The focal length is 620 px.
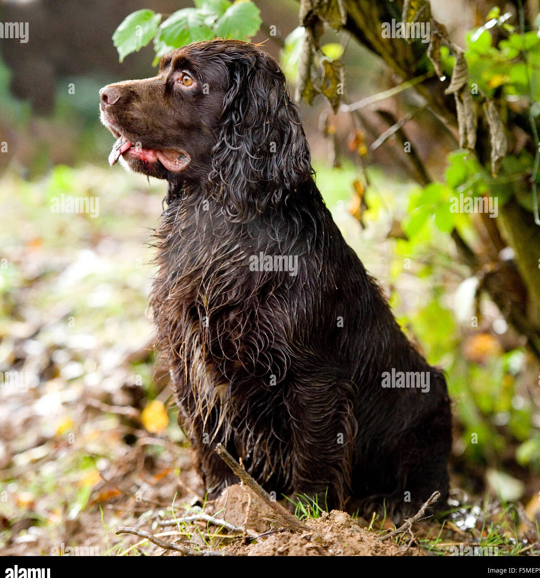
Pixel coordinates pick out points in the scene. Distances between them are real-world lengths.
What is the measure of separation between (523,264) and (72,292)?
434cm

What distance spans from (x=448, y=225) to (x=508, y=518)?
1725 mm

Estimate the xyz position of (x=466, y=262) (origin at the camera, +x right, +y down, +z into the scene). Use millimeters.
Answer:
(1384, -188, 4354)

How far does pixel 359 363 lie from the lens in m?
2.95

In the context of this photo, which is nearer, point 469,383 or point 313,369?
point 313,369

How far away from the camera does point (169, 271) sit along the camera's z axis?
2795mm

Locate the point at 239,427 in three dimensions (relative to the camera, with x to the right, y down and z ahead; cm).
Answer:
(-14, 64, 287)

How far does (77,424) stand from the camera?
15.5 ft

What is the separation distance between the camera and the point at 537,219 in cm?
334

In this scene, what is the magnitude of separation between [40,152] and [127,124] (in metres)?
5.54

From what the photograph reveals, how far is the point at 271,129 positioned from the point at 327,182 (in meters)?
5.16

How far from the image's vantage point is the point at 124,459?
418 centimetres

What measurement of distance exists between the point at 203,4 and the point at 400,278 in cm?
424

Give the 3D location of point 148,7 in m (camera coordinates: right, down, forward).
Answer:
(-1.02, -2.36, 5.19)

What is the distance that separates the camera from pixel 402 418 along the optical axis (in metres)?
3.14

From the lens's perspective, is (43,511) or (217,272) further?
(43,511)

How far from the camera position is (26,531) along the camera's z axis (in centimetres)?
392

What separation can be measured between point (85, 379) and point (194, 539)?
8.95 feet

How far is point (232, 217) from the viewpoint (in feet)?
8.59

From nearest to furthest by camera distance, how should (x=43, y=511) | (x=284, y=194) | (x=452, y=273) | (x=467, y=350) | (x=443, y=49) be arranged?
(x=284, y=194), (x=443, y=49), (x=43, y=511), (x=452, y=273), (x=467, y=350)

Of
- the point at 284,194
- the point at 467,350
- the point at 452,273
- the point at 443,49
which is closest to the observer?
the point at 284,194

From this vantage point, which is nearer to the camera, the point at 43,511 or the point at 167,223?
the point at 167,223

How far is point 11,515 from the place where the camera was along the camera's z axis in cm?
408
